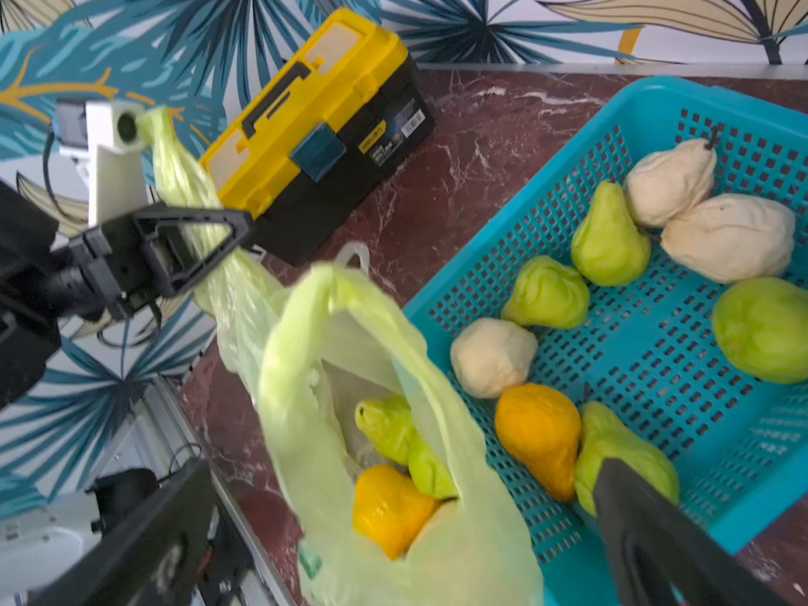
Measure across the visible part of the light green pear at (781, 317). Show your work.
True size ≈ 6.6 cm
Opposite edges: (763, 379), (792, 284)
Apparent size = √((792 − 763)² + (379 − 284)²) = 99 px
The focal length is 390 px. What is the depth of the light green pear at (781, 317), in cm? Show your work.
Depth = focal length × true size / apparent size = 390 × 6.6 / 99 = 26.0 cm
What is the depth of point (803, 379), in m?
0.273
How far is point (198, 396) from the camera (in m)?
0.663
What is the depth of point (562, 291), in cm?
36.6
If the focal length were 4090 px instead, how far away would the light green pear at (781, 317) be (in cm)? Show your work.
Depth = focal length × true size / apparent size = 4090 × 6.6 / 99 = 272.7 cm
